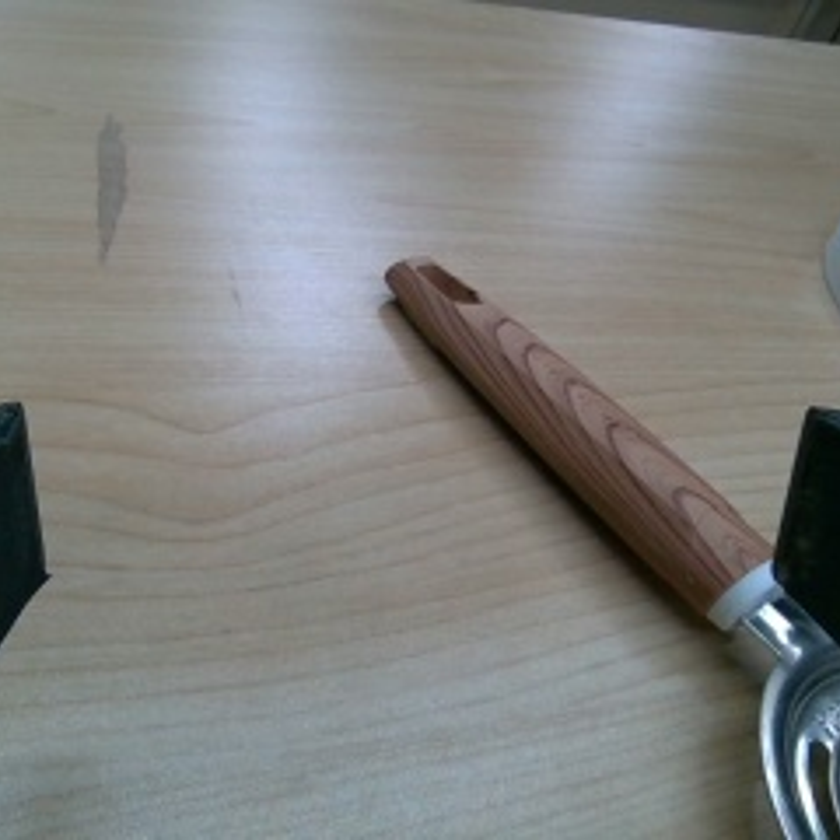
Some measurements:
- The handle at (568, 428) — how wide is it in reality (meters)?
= 0.019
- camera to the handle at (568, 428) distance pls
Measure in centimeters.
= 16.7
